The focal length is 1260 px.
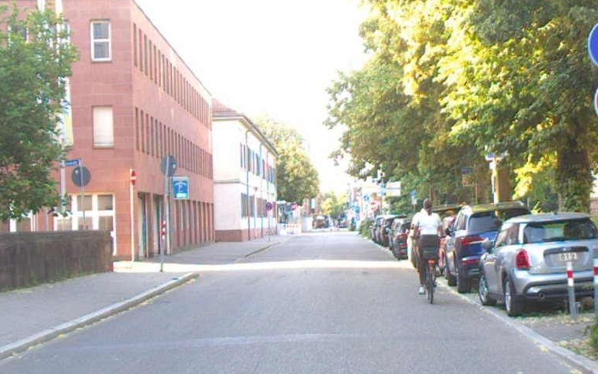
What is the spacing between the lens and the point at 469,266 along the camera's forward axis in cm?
2419

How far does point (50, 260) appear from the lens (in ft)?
96.2

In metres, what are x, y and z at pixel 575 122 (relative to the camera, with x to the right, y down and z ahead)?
(7.84, -1.75, 35.33)

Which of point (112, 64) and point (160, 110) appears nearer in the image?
point (112, 64)

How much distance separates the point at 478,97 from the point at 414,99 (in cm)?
990

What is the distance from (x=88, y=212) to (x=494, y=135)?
56.7ft

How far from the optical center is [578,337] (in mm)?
14758

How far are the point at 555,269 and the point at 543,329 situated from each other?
6.61 feet

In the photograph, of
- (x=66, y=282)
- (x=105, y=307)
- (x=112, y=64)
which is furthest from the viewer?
(x=112, y=64)

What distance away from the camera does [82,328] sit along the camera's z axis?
1940cm

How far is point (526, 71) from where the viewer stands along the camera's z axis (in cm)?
3486

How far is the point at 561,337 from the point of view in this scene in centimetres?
1508

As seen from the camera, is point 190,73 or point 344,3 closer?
point 344,3

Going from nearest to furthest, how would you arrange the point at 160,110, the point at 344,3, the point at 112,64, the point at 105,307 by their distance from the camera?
the point at 105,307, the point at 344,3, the point at 112,64, the point at 160,110

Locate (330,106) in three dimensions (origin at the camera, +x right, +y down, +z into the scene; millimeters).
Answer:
(1653, -4059, 66367)

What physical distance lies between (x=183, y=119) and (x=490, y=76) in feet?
103

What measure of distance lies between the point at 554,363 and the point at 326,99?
5426 centimetres

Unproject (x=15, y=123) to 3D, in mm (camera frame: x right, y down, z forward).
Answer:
(-5872, -1250, 26452)

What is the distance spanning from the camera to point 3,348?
51.4ft

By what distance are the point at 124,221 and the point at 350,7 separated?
11814 millimetres

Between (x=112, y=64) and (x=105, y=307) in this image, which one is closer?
(x=105, y=307)

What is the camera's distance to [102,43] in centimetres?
4680

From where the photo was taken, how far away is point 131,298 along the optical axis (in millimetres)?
25638
